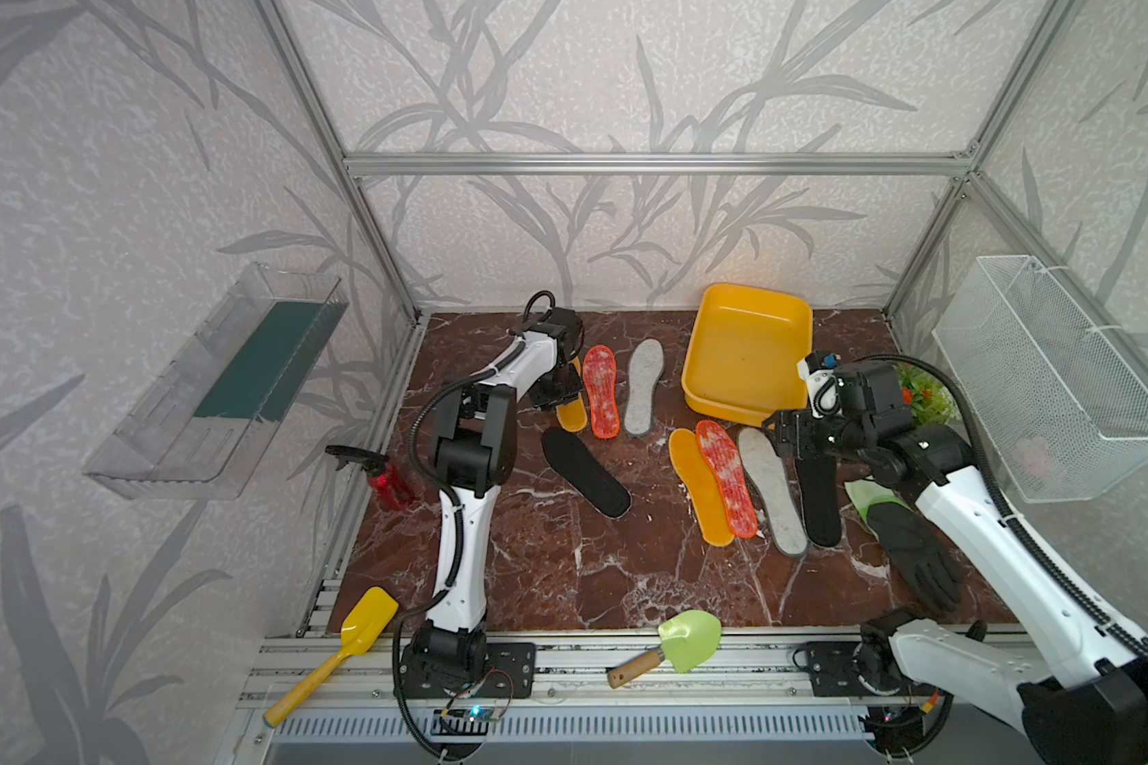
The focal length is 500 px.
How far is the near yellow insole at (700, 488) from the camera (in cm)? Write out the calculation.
Edges: (675, 429), (725, 546)
True size ≈ 23.8 cm
Apparent size = √((725 - 675)² + (546 - 429)²) = 127 px
Depth = focal length × true size / apparent size = 500 × 23.8 / 127 = 93.7 cm
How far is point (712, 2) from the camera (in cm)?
77.7
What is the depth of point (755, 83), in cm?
86.9
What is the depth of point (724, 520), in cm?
89.3
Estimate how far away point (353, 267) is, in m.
1.036
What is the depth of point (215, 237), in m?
0.692
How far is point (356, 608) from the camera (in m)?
0.794
